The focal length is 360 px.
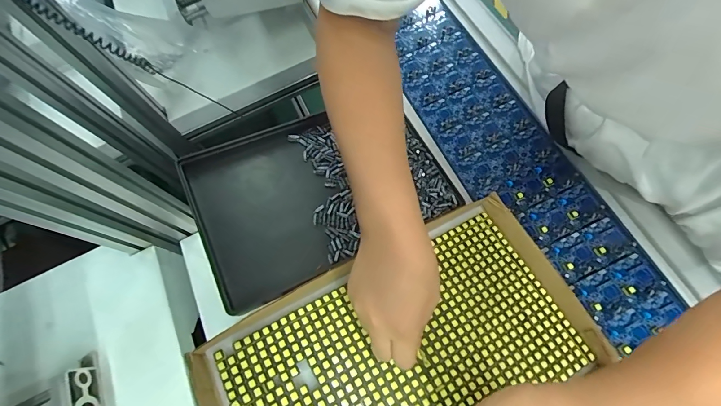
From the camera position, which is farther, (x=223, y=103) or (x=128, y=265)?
(x=223, y=103)

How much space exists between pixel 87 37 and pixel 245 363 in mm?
466

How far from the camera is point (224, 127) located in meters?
0.794

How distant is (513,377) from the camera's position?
0.353 m

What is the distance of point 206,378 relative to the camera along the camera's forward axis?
1.083 ft

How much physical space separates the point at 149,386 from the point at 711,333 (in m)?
0.670

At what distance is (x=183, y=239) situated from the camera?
60.3 centimetres

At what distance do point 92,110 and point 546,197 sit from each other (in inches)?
29.49

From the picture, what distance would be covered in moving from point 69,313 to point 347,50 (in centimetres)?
62.4

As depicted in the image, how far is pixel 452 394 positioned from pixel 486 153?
29.7cm

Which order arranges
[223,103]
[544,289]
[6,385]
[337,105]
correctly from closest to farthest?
[337,105] → [544,289] → [6,385] → [223,103]

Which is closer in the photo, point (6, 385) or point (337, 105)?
point (337, 105)

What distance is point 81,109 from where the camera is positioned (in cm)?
60.2

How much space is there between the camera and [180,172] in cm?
42.0

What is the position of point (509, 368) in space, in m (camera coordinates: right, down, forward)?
(0.147, 0.164, 0.354)

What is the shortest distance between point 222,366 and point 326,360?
9.7cm

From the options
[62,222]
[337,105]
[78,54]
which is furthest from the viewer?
[78,54]

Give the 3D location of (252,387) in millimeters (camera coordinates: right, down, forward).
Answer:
(-99, 170, 329)

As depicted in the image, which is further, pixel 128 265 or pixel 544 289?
pixel 128 265

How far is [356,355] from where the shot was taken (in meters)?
0.347

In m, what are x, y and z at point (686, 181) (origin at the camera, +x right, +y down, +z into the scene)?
(0.308, -0.021, 0.339)

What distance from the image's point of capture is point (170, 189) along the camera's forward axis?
927 millimetres

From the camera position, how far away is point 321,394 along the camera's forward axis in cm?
33.0
